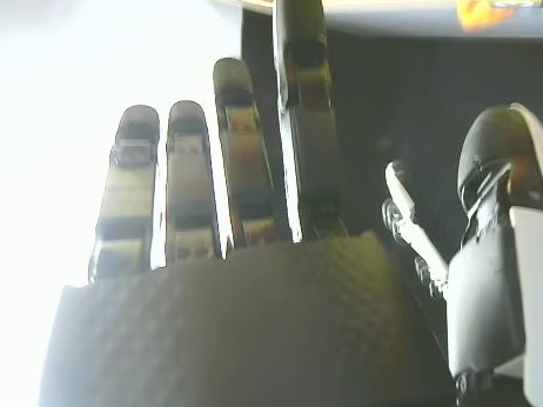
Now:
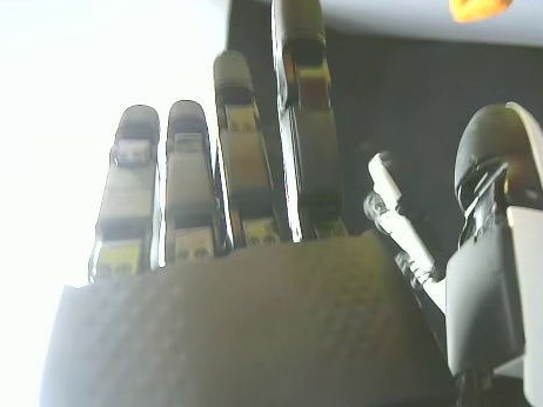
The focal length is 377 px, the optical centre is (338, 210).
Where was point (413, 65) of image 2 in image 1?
[427, 67]
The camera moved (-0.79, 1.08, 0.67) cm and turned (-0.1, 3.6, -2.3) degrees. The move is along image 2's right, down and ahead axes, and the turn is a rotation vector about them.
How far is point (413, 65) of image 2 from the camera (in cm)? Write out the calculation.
Same point in image 1: (427, 67)
Lens distortion: small
Without the rotation = (427, 67) rotated by (0.1, -3.6, 2.3) degrees = (408, 71)
Parallax in y = 71 − 65 = 6 px, too small to triangulate
Estimated depth ≈ 79.0 cm
